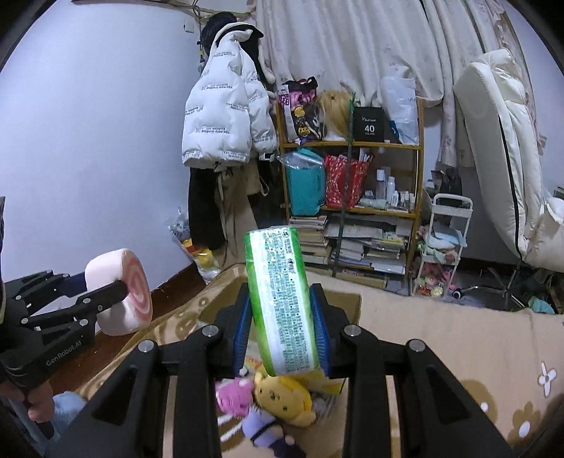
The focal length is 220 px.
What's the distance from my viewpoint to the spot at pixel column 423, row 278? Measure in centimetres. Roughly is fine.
94 centimetres

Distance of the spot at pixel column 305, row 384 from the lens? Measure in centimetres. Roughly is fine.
28 centimetres

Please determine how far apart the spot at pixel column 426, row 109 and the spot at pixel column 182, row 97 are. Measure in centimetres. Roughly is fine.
142 centimetres

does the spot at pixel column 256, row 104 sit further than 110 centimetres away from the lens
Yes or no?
No

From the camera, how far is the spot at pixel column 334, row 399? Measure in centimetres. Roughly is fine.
27 centimetres

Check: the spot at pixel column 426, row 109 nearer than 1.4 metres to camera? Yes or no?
Yes

